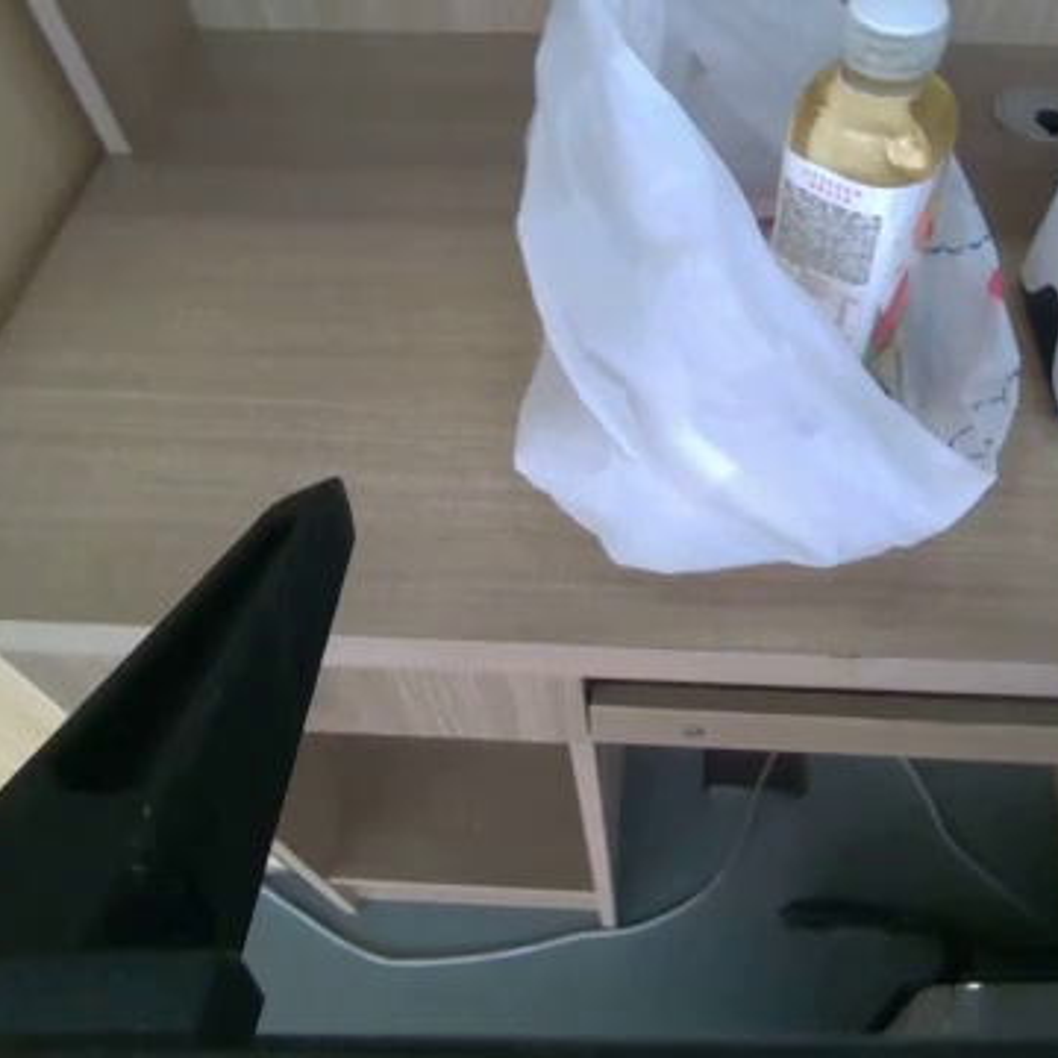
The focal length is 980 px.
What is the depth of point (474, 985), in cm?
100.1
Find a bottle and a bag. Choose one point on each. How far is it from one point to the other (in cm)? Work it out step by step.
Bottle: at (877, 113), depth: about 36.9 cm
Bag: at (721, 445), depth: about 38.6 cm
Offset in the image plane: about 13.8 cm
Depth offset = 38.6 - 36.9 = 1.7 cm
Total distance = sqrt(offset in the image plane^2 + depth offset^2) = sqrt(13.8^2 + 1.7^2) = 13.9 cm
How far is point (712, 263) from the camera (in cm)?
37.3
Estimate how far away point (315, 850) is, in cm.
90.4
